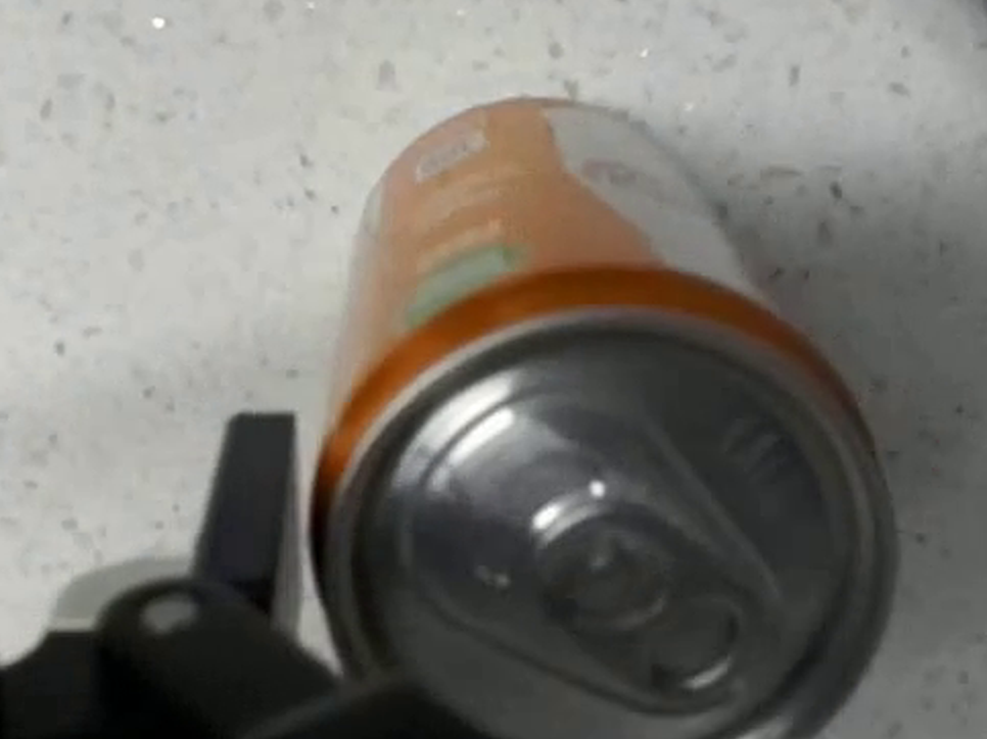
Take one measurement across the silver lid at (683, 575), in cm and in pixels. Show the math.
True span ~ 5.1 cm
Endpoints: (398, 414), (857, 673)
Span in the image = sqrt((857 - 398)**2 + (673 - 414)**2) = 527 px
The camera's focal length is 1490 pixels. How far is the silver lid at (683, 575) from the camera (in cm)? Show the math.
Distance = focal length * true span / span in the image = 1490 * 5.1 / 527 = 14.4 cm
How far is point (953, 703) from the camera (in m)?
0.26
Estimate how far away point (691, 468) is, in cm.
13.7
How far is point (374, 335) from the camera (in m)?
0.15
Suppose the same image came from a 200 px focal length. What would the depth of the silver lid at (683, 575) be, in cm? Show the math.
Distance = focal length * true span / span in the image = 200 * 5.1 / 527 = 1.9 cm
